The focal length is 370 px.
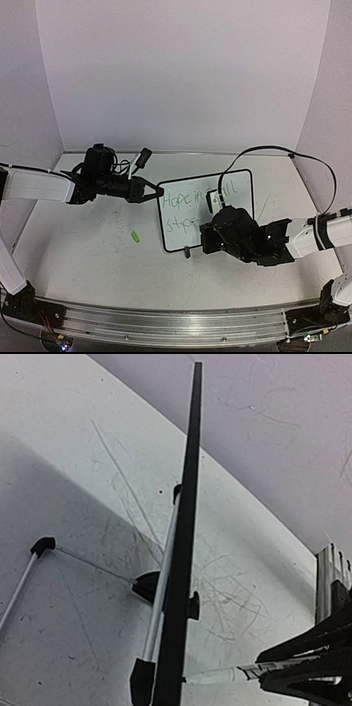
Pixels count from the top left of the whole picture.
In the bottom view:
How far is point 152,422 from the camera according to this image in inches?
24.05

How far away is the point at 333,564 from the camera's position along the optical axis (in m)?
0.678

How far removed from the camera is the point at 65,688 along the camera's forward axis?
25.5 centimetres

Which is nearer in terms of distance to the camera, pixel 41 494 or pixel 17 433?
pixel 41 494

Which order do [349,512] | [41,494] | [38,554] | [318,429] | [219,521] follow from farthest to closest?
1. [349,512]
2. [318,429]
3. [219,521]
4. [41,494]
5. [38,554]

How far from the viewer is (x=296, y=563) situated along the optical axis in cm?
62.2

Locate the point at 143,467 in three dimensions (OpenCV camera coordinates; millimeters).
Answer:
(-44, -85, 508)

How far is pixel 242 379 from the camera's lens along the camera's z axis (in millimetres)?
619

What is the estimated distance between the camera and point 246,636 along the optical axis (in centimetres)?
42.3

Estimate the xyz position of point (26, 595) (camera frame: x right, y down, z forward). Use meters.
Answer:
(-0.121, 0.052, 0.284)

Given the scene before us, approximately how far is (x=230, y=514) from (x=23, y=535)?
0.341 m

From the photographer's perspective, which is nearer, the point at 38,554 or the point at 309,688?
the point at 309,688

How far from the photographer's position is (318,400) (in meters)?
0.594

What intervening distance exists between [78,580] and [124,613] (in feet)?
0.171

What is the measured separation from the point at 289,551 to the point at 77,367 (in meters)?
0.483

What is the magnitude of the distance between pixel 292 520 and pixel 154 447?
0.315 m

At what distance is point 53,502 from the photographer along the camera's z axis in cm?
36.5

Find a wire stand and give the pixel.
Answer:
[9,613]
